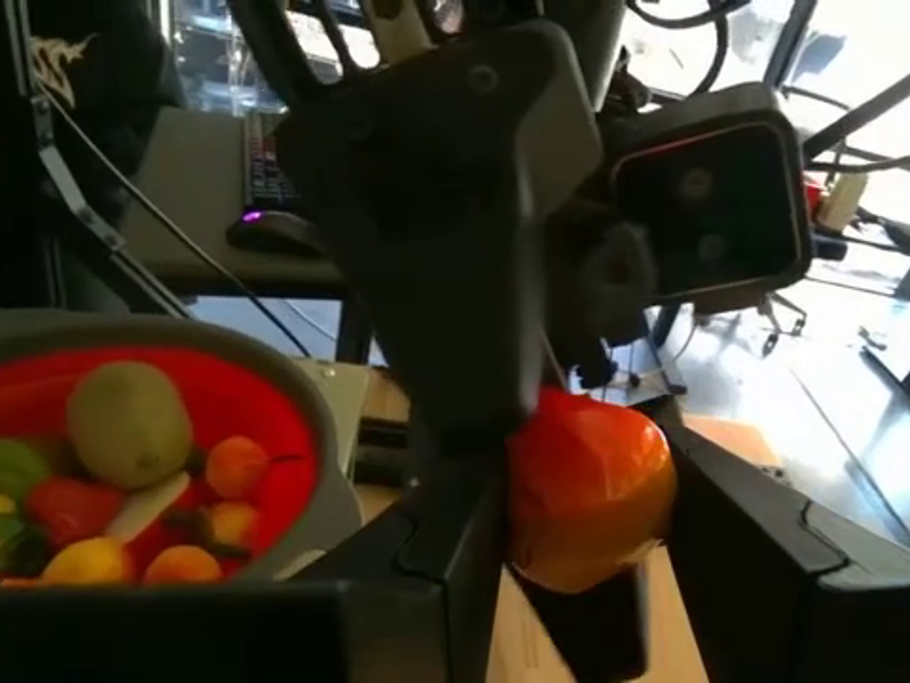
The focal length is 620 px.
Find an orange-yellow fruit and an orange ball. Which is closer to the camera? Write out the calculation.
Orange-yellow fruit: at (184, 566), depth ≈ 24.3 cm
Orange ball: at (239, 461), depth ≈ 30.1 cm
Comparison: 24.3 < 30.1
Closer to the camera: orange-yellow fruit
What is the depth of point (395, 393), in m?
0.702
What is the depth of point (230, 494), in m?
0.298
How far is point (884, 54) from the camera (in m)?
3.303
